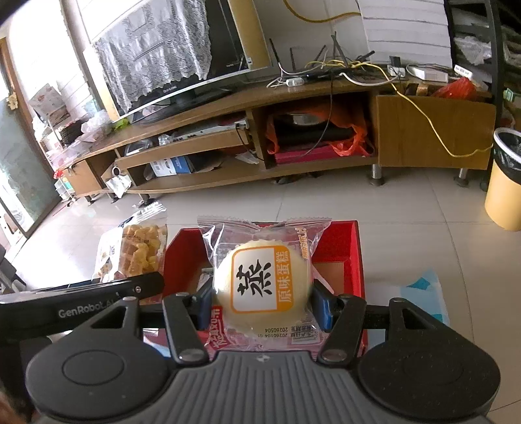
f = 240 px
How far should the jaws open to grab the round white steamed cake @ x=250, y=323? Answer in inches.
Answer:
1.8
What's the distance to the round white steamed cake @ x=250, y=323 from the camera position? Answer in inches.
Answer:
4.1
